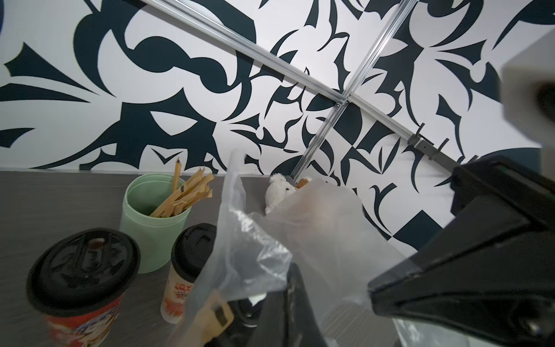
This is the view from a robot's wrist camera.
- depth of the cream cup near (x=183, y=282)
- Roughly 26.1 cm from the viewpoint.
- Report the depth value at the point at (x=207, y=117).
- I'd say 58.5 cm.
- Which one is more distant from the lens: the point at (x=427, y=301) or the point at (x=201, y=134)?
- I'd go with the point at (x=201, y=134).
